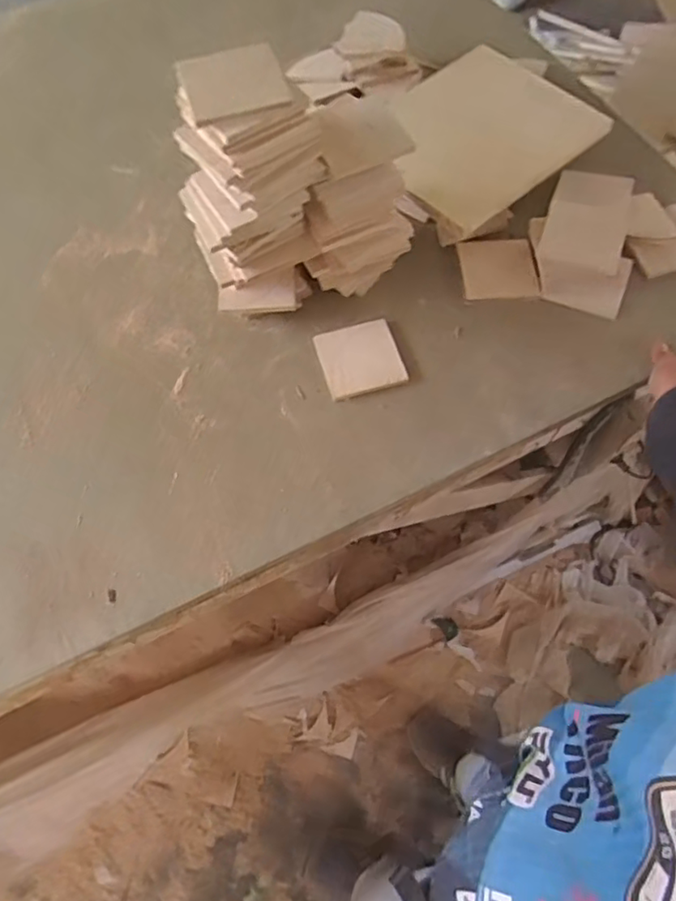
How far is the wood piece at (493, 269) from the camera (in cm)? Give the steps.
Edge pixels: (460, 268), (536, 268)
Physical span ≈ 10.6 cm
Apparent span = 536 - 460 = 76 px
Focal length ≈ 600 px
Distance = focal length × physical span / apparent span = 600 × 10.6 / 76 = 83.7 cm
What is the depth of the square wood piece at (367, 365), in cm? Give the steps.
Edge pixels: (321, 369), (399, 349)
Physical span ≈ 10.7 cm
Apparent span = √((399 - 321)² + (369 - 349)²) = 81 px
Distance = focal length × physical span / apparent span = 600 × 10.7 / 81 = 79.3 cm
